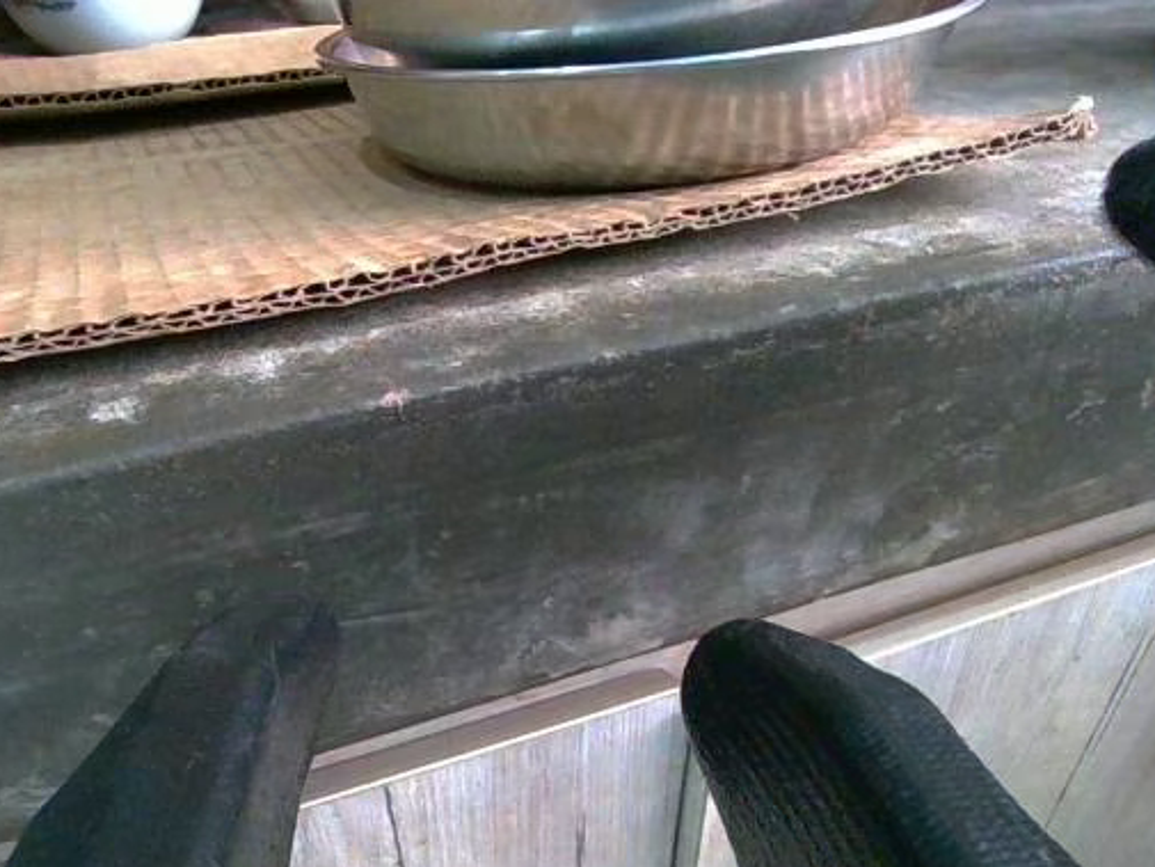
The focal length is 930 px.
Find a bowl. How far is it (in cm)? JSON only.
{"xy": [680, 120], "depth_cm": 19.0}
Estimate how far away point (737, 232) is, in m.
0.195
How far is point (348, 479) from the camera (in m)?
0.157
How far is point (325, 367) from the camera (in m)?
0.159
